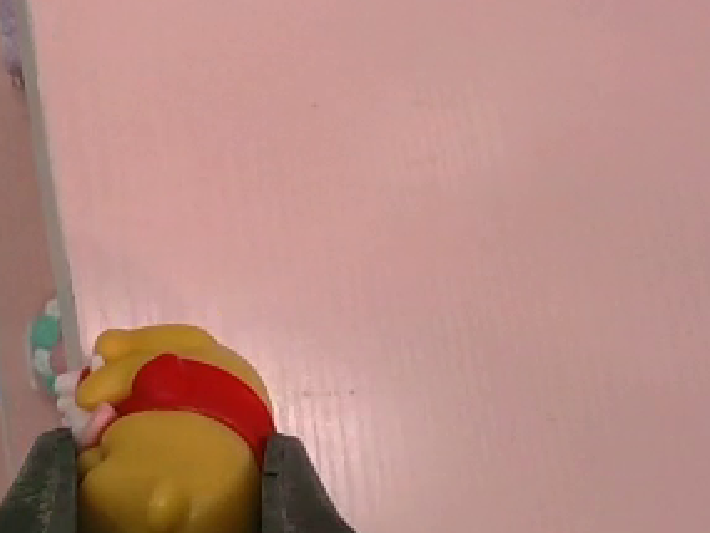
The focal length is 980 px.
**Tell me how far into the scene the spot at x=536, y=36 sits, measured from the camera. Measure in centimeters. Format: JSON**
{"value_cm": 24.1}

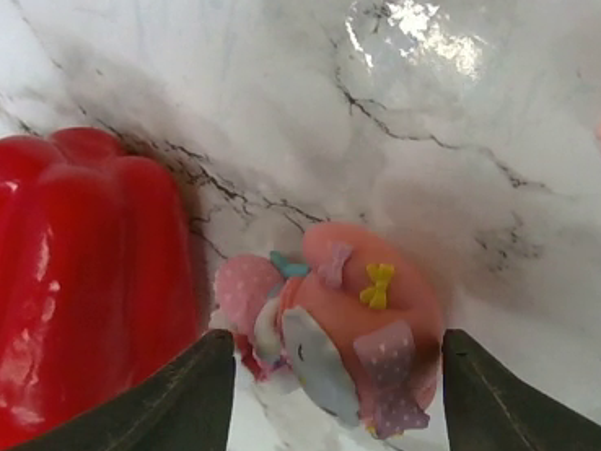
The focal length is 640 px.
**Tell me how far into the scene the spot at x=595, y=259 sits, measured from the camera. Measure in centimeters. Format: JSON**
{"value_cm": 14.1}

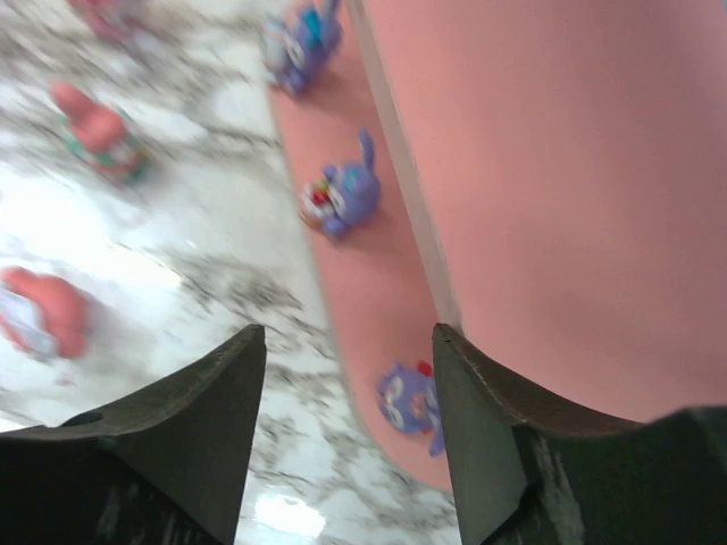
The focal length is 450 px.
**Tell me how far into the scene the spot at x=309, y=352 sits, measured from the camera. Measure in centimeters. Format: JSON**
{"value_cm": 31.7}

